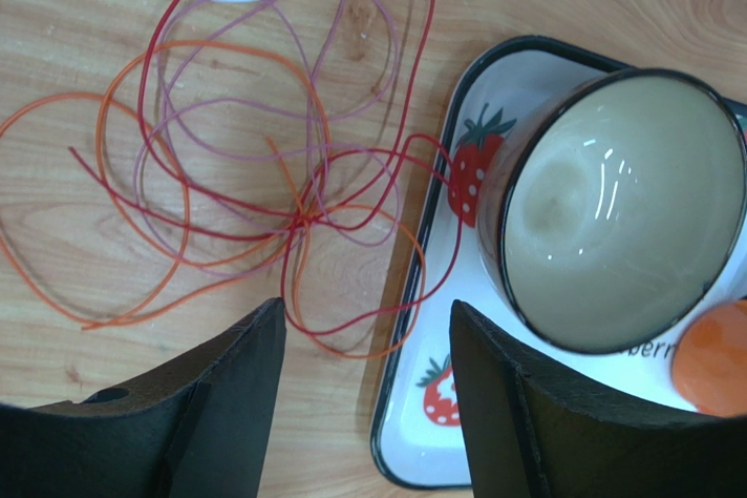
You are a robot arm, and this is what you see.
> To tow the orange mug near [743, 351] toward the nearer side edge of the picture, do you pull it right?
Yes.
> Would the orange mug near [743, 351] sit on the left once the photo is rotated through 180 degrees?
Yes.
